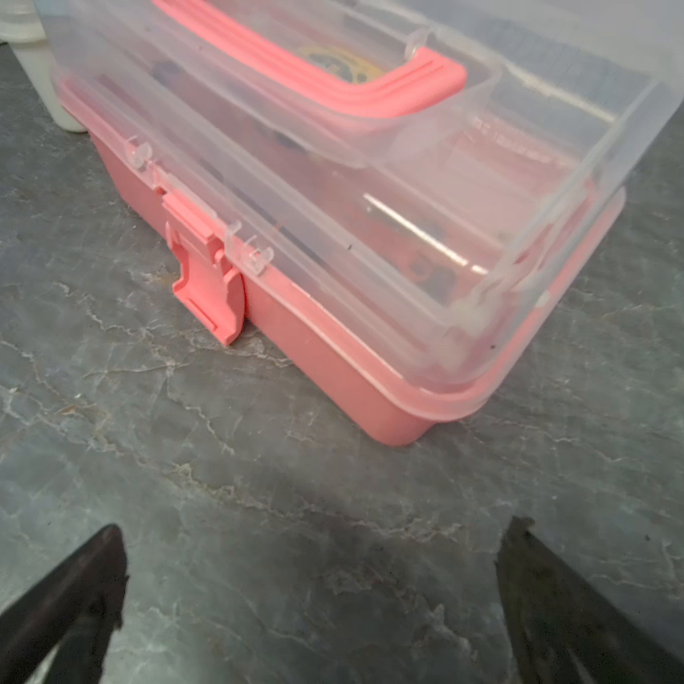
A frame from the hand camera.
How far across, left or right, is the pink latch at pixel (x=217, y=314) from the jaws? Reply in plain English.
=> In the left-right direction, the pink latch at pixel (x=217, y=314) is displaced from the claw by 52 millimeters to the left.
What left-right shift would put the TCP in line with the handle at pixel (x=430, y=77)? Reply in plain English.
=> Relative to the jaws, the side-to-side position of the handle at pixel (x=430, y=77) is 41 millimeters to the right.
How much do I need to move up or down, in my own frame, to center the gripper on the handle at pixel (x=430, y=77)? Reply in plain English.
=> Viewed through the wrist-mounted camera, the handle at pixel (x=430, y=77) is displaced vertically from the gripper's boresight by 103 millimeters up.
